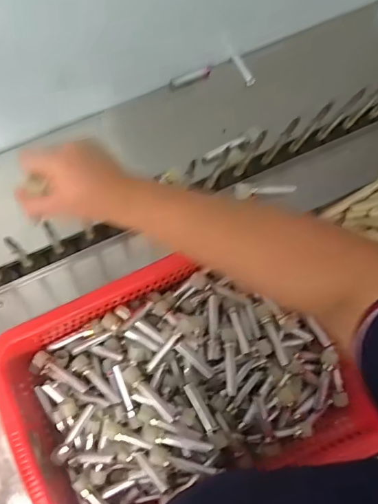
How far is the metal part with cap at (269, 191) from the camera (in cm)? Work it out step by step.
Endpoints: (233, 188), (295, 191)
Physical size ≈ 9.7 cm
Apparent size = √((295 - 233)² + (191 - 188)²) = 62 px
Focal length ≈ 430 px
Distance = focal length · physical size / apparent size = 430 · 9.7 / 62 = 67.3 cm
